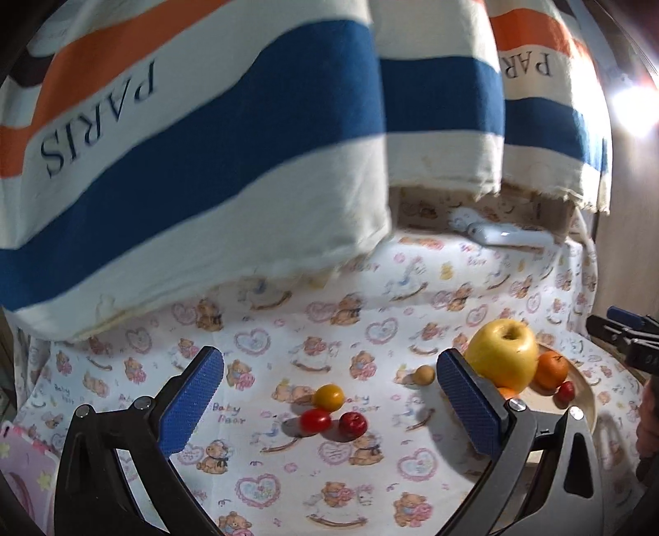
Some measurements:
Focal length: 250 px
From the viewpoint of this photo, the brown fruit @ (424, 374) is 24.0 cm away.
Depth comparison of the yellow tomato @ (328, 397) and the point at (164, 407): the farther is the yellow tomato @ (328, 397).
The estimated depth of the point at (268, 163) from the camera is 10.2 cm.
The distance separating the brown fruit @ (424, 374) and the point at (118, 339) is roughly 33.9 cm.
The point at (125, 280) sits 13.3 cm from the camera.
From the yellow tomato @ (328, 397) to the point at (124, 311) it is 18.6 cm.
